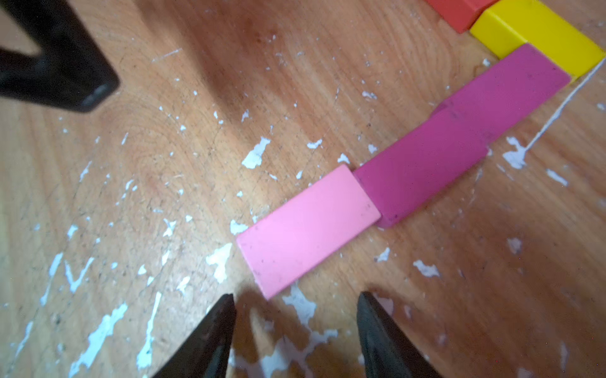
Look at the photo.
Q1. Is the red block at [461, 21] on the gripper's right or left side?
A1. right

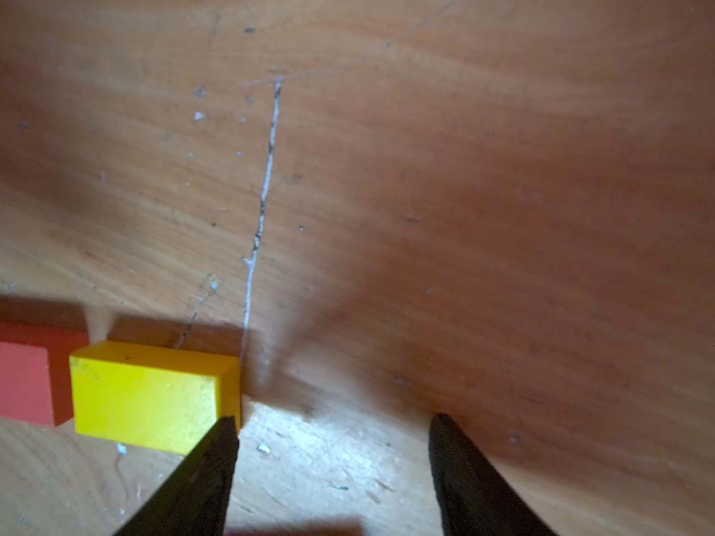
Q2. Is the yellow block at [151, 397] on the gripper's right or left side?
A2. left

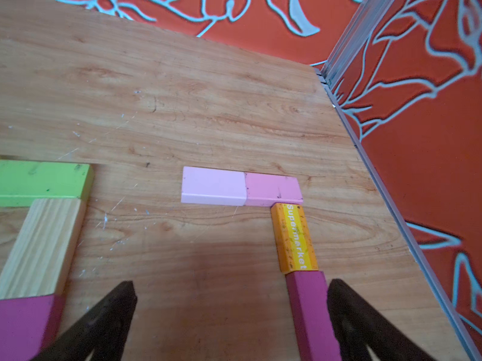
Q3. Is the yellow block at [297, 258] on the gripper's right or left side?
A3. right

